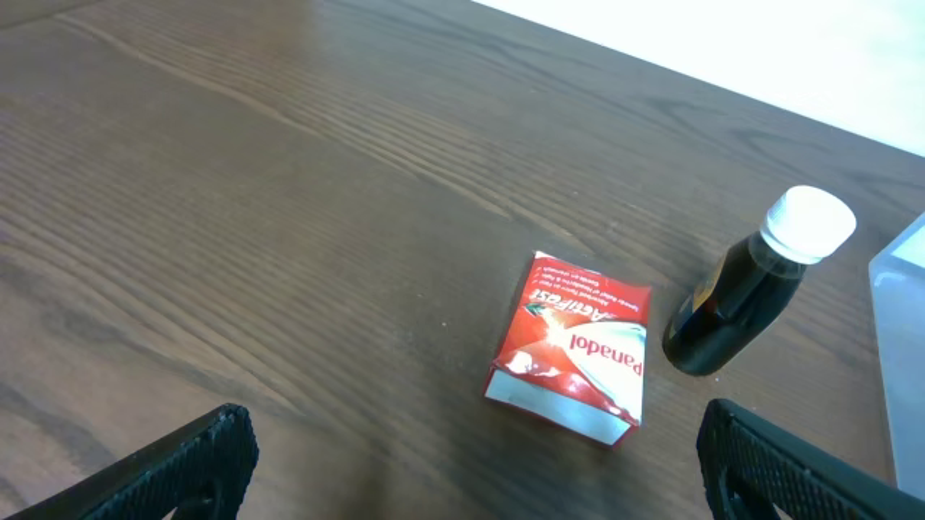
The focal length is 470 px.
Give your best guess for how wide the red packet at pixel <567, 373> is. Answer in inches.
Approx. 2.6 in.
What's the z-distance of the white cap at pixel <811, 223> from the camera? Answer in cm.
Approx. 19.7 cm.
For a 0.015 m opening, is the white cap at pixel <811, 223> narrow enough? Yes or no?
No.
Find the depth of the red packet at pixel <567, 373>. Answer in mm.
Approx. 219 mm.
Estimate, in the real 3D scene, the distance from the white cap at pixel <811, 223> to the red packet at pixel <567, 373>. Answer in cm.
Approx. 12.2 cm.
